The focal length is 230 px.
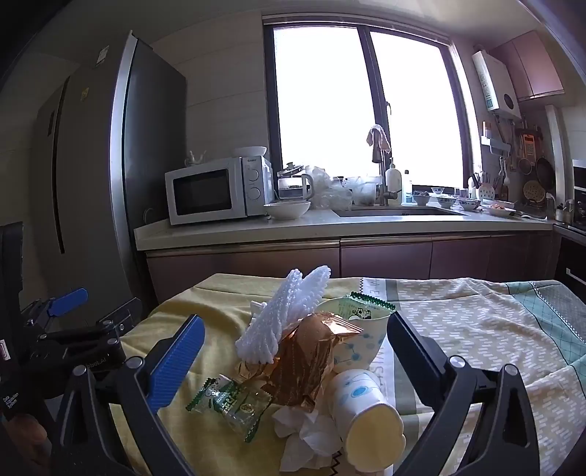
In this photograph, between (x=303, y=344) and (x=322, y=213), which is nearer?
(x=303, y=344)

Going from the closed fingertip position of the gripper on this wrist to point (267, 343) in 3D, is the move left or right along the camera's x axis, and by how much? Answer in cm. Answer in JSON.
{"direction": "left", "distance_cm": 2.6}

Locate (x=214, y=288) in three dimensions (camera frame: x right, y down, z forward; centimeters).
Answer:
(-17.9, 7.7, 47.5)

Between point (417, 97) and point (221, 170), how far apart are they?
1409 millimetres

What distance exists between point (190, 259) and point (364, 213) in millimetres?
826

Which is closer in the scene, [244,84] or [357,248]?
[357,248]

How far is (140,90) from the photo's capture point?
610 mm

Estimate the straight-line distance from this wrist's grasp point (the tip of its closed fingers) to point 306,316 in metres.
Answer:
0.09

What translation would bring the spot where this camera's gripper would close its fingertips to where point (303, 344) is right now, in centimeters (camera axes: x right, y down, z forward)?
(0.7, 4.6, 6.4)

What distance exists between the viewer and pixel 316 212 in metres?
0.95

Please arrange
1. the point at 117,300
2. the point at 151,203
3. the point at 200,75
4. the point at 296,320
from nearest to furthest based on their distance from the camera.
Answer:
the point at 296,320, the point at 117,300, the point at 151,203, the point at 200,75

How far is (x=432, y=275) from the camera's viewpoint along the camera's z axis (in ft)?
2.35

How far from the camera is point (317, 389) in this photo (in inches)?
6.26

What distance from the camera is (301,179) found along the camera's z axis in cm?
113.0

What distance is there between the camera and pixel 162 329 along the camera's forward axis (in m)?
0.32

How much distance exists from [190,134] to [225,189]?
63.5cm

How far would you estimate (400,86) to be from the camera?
1097 mm

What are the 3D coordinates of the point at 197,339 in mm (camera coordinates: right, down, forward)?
(-48, 42, 97)

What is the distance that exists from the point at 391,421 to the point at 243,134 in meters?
1.34

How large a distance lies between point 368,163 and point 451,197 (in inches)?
21.88

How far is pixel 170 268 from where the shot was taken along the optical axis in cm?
74.5

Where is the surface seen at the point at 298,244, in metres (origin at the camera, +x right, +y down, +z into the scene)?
(0.012, -0.028, 0.704)

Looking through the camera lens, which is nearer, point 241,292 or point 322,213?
point 241,292

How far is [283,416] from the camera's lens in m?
0.16

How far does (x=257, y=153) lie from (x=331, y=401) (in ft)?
3.19

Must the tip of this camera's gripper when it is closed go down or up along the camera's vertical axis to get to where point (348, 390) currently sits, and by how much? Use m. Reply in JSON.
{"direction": "down", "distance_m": 0.063}

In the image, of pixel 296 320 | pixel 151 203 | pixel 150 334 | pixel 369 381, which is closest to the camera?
pixel 369 381
